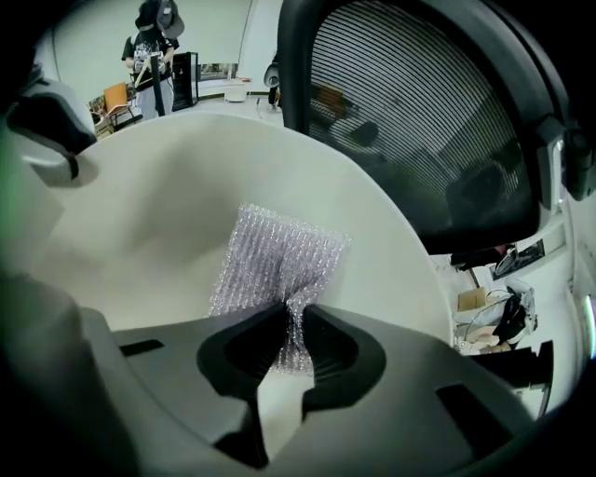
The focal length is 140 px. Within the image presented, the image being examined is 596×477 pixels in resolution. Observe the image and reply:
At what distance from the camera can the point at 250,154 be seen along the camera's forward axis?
0.095 m

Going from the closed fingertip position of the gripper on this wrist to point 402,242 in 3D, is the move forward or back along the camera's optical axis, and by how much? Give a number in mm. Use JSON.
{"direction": "back", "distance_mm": 33}

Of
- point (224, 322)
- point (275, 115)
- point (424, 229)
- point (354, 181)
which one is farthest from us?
point (275, 115)

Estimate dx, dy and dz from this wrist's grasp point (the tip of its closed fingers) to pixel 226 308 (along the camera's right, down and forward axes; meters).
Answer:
(-0.055, 0.012, 0.002)

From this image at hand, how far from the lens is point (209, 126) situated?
8.2cm

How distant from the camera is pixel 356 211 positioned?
92 mm

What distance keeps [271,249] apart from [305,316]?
0.194 feet

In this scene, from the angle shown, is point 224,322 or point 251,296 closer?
point 224,322

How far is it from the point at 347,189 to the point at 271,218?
6.3 cm

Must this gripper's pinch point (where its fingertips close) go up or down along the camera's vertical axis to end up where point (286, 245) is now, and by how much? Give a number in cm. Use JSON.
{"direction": "up", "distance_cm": 4.5}

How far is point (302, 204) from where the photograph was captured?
0.349ft

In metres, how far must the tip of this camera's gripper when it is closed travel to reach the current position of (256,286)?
0.029

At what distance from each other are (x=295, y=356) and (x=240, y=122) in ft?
0.639

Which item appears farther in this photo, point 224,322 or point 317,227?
point 317,227

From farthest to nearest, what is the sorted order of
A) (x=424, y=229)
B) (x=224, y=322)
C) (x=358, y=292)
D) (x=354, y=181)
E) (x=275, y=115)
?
(x=275, y=115) → (x=424, y=229) → (x=358, y=292) → (x=354, y=181) → (x=224, y=322)

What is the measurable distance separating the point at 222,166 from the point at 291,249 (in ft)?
0.288

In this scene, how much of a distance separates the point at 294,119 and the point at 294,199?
98 mm

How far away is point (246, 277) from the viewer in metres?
0.112

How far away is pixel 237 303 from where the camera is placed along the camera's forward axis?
10.9 cm

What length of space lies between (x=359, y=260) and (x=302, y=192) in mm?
71

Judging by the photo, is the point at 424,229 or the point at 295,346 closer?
the point at 295,346

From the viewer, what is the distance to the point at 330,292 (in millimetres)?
110

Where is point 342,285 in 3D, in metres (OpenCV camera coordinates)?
(0.038, 0.042, 0.109)

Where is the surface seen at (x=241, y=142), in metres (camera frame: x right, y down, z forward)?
(-0.041, -0.070, 0.090)

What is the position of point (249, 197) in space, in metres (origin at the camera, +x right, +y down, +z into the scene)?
(-0.039, -0.030, 0.109)

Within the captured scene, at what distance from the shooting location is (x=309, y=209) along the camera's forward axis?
4.18 inches

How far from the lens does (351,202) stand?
92mm
